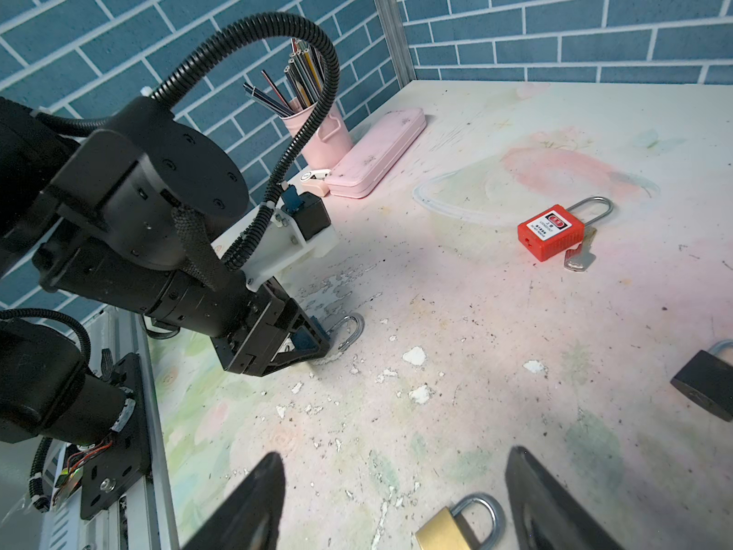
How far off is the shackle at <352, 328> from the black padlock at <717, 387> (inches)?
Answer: Close to 11.1 inches.
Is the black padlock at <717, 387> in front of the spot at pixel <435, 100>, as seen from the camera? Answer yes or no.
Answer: Yes.
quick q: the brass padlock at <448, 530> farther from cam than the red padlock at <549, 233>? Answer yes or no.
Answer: No.
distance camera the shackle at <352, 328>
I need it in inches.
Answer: The camera is 13.3 inches from the shackle at <352, 328>.
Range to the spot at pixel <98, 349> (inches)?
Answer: That's 21.1 inches.
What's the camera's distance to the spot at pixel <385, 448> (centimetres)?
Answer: Roughly 24.5 centimetres from the viewpoint.
